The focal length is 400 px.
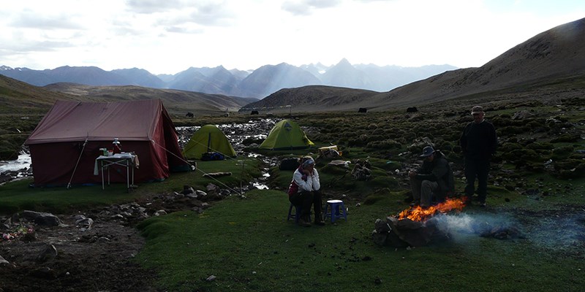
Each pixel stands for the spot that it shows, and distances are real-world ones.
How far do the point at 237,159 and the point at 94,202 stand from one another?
10632 mm

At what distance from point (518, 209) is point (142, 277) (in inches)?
394

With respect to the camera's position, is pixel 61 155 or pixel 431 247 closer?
pixel 431 247

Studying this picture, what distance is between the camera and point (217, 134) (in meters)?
25.3

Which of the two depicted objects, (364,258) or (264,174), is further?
(264,174)

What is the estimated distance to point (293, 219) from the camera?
11.7 meters

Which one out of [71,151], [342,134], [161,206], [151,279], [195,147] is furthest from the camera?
[342,134]

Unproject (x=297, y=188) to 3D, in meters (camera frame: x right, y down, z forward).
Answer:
(0.13, 1.19, 11.15)

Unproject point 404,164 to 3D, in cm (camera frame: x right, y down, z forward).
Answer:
(572, 96, 2050)

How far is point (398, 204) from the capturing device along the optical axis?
41.2ft

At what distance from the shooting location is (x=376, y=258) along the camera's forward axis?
328 inches

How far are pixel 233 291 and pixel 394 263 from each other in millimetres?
3199

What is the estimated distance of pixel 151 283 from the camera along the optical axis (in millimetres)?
7750

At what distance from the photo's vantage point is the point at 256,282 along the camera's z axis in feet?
24.8

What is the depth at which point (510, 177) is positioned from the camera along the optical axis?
625 inches

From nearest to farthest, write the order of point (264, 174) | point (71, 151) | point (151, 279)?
point (151, 279)
point (71, 151)
point (264, 174)

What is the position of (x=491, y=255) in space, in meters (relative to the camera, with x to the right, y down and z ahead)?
(3.99, 2.20, 8.00)

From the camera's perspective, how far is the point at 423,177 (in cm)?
1108

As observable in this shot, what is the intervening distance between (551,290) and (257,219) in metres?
7.60

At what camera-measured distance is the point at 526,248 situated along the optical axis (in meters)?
8.30

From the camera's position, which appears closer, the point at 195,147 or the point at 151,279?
the point at 151,279

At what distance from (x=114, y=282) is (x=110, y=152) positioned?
9.26 meters

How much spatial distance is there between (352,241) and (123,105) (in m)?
14.4
